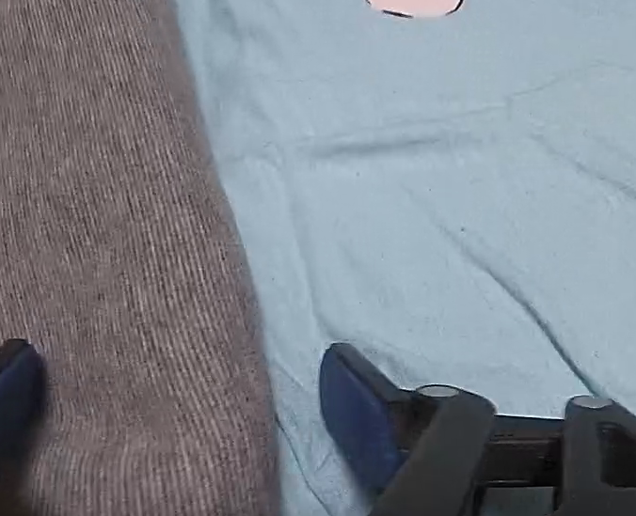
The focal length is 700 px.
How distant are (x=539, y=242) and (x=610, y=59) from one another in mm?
81

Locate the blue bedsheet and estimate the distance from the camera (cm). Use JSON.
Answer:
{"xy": [592, 140], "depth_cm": 19.9}

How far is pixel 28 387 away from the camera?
0.386ft

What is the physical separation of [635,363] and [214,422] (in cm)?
10.3

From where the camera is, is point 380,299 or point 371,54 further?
point 371,54

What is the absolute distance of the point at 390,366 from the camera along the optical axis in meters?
0.168

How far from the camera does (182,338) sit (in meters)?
0.139

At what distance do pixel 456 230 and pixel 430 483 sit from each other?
11.8 centimetres

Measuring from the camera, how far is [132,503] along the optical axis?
11.1 centimetres

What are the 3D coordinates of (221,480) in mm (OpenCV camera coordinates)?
(-15, 38, 115)

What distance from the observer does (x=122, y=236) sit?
0.514 feet

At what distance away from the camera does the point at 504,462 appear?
9.4 cm

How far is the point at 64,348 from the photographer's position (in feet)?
0.447

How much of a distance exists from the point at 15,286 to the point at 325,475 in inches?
3.24

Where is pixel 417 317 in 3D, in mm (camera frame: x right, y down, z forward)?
(25, 15, 175)

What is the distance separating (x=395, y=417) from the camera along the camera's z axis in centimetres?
10.6

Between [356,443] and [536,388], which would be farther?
[536,388]

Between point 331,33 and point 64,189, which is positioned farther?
point 331,33
